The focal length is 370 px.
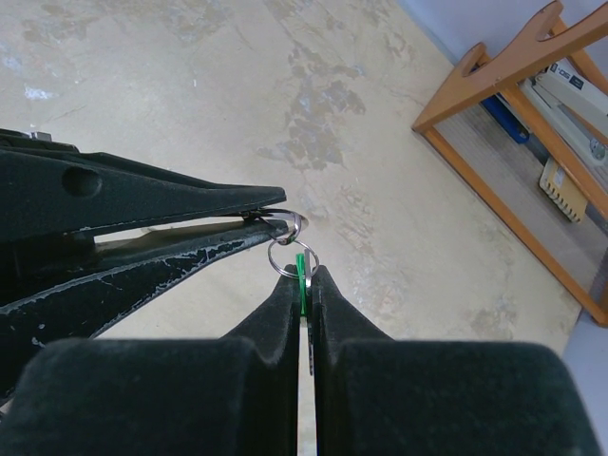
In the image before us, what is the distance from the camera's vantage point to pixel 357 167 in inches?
19.96

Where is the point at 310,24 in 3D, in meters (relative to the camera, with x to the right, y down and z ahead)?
(0.000, -0.285, 0.506)

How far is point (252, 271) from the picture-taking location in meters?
0.441

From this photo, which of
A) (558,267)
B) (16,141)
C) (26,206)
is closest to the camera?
(26,206)

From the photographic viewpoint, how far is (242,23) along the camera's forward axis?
1.546 ft

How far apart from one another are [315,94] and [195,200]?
41.6 centimetres

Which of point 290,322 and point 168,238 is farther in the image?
point 168,238

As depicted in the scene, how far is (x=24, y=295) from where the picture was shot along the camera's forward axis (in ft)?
0.275

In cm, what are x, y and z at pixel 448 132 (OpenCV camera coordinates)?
(21.3, -15.4, 57.0)

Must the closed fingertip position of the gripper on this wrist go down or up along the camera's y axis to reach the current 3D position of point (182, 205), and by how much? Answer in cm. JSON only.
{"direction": "up", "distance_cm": 2.4}

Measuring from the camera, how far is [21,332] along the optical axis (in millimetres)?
81

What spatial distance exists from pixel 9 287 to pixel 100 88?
39.1 centimetres

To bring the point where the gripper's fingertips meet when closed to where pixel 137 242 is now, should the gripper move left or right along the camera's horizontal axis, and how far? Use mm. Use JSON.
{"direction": "left", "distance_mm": 55}

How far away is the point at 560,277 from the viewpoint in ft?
2.008

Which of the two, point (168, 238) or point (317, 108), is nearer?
point (168, 238)

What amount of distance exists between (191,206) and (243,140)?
1.159 feet

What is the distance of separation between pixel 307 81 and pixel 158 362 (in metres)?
0.508

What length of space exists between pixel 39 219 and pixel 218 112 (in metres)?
0.393

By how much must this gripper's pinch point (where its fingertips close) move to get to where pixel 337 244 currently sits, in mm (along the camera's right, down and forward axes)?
(37, -1, 334)

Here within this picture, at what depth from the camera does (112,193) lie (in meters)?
0.100

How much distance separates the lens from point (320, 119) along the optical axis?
0.495m

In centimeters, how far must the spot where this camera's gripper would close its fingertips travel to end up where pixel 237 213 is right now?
3.6

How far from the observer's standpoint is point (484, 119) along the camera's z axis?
0.601 m

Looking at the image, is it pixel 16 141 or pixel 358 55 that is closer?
pixel 16 141

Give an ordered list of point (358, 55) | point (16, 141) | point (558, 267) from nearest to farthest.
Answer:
point (16, 141)
point (358, 55)
point (558, 267)

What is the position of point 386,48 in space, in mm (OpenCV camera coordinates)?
(112, -272, 547)
